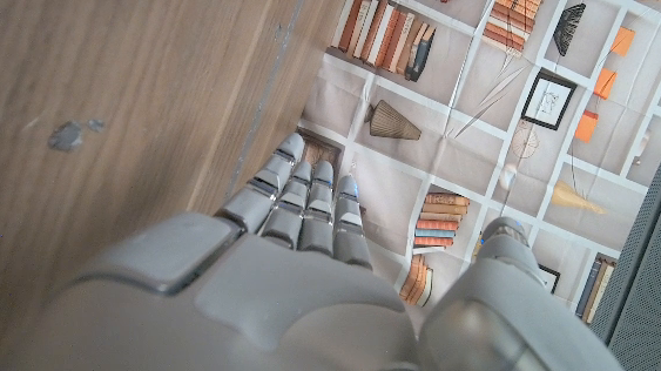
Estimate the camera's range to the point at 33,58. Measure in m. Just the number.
0.099
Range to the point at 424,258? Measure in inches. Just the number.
24.2
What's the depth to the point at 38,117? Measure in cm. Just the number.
10.7
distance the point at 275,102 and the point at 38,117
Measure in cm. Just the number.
29.4
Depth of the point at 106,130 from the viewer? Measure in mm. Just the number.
137
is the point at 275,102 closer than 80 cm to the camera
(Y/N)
Y
